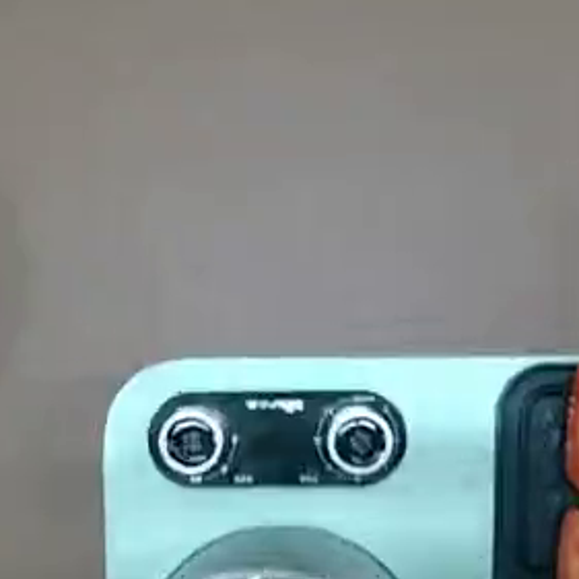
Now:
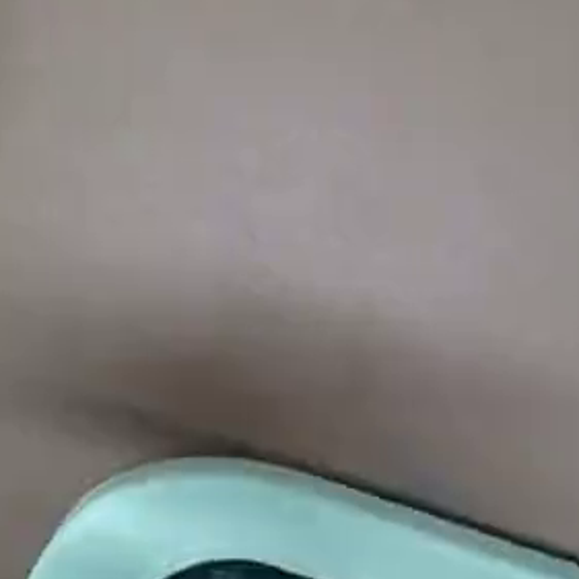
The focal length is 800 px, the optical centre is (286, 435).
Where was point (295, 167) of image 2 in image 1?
[164, 241]
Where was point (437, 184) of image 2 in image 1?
[226, 224]
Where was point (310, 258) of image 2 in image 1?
[184, 276]
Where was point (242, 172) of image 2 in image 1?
[142, 252]
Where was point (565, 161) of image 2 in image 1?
[276, 194]
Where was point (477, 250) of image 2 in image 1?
[254, 245]
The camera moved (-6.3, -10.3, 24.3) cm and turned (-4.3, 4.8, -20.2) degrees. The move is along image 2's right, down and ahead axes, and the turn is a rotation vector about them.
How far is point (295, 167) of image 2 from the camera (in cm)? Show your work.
Same point in image 1: (164, 241)
Lens distortion: small
Without the rotation = (164, 241) rotated by (4.3, -4.8, 20.2) degrees = (181, 131)
Shift in x = 181 - 295 = -114 px
Pixels from centre = 181 - 286 = -105 px
Depth = (focal length * move right - pixels from centre * move ahead) / shift = (800 * (-6.3) - (-105) * 24.3) / (-114) = (-5040 - (-2551.5)) / (-114) = -2488.5 / (-114) = 21.8 cm
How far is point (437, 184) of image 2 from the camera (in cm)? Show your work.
Same point in image 1: (226, 224)
Lens distortion: small
Without the rotation = (226, 224) rotated by (4.3, -4.8, 20.2) degrees = (247, 138)
Shift in x = 247 - 437 = -190 px
Pixels from centre = 247 - 286 = -39 px
Depth = (focal length * move right - pixels from centre * move ahead) / shift = (800 * (-6.3) - (-39) * 24.3) / (-190) = (-5040 - (-947.7)) / (-190) = -4092.3 / (-190) = 21.5 cm
